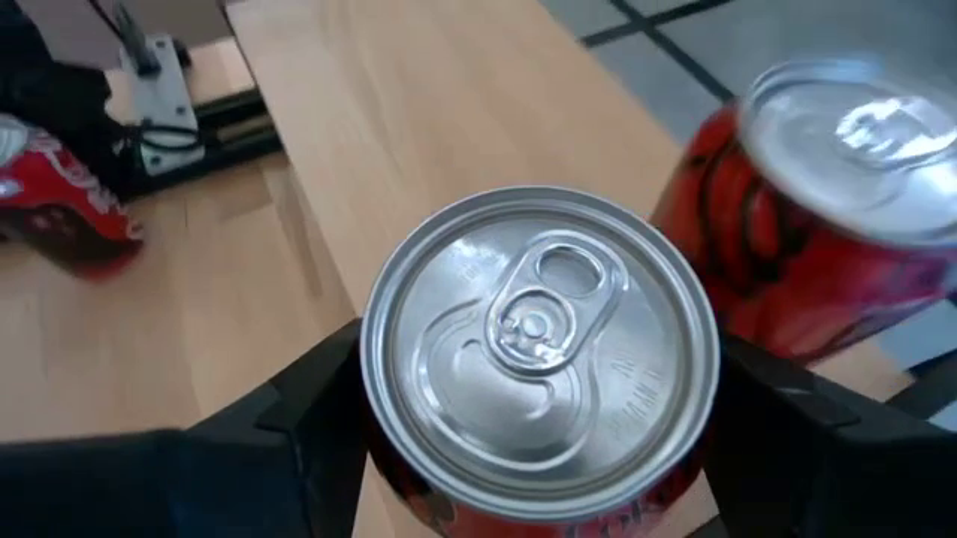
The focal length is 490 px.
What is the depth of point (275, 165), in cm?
45.5
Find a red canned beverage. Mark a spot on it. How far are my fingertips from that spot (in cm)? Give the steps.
Where the fingertips would meet: pixel (524, 351), depth ~ 10.9 cm
Red canned beverage: pixel (540, 328), depth ~ 7.9 cm
Ahead = object depth - fingertip depth = 7.9 - 10.9 = -3.0 cm
Right of the fingertips ~ 0.0 cm
Down from the fingertips ~ -0.9 cm
Distance = sqrt(ahead**2 + right**2 + down**2) = sqrt((-3.0)**2 + 0.0**2 + (-0.9)**2) = 3.1 cm
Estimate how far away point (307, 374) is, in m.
0.078
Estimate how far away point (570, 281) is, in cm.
8.4
